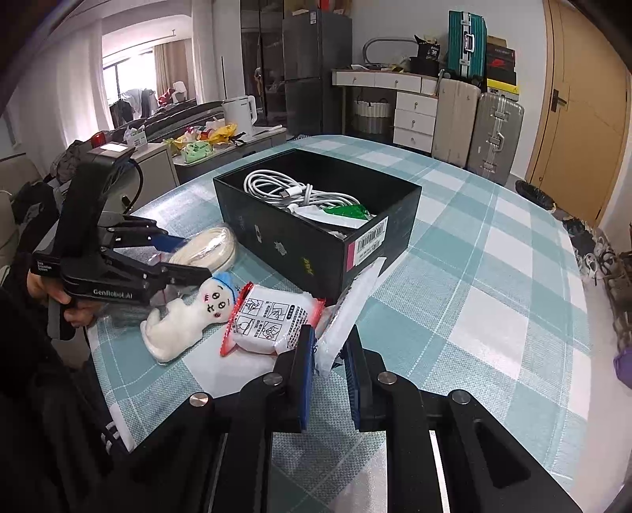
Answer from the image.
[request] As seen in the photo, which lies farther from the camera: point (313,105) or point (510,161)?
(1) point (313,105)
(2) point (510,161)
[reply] (1)
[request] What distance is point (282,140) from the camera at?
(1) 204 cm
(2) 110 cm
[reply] (2)
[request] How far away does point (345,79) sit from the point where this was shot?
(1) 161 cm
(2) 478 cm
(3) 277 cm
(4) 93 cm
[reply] (1)
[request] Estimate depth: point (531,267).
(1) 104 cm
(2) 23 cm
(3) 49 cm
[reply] (2)
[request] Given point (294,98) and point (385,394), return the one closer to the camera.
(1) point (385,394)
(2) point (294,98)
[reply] (1)
